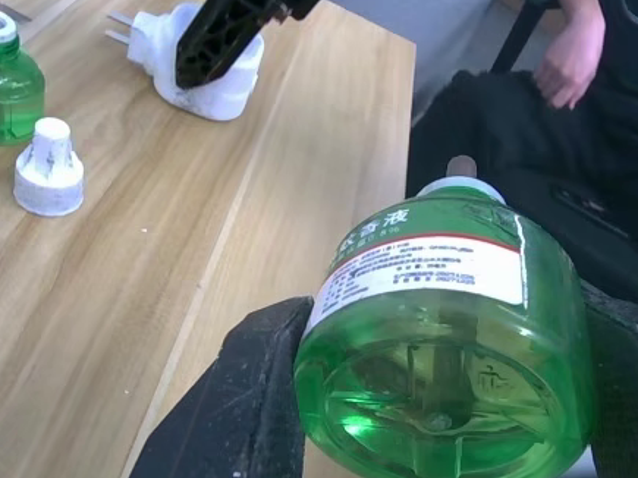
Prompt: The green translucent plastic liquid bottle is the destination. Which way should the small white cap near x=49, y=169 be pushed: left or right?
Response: Right

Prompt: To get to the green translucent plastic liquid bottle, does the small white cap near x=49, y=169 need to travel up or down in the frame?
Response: Down

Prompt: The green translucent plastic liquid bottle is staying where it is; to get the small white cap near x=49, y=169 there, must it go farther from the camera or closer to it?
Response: Closer

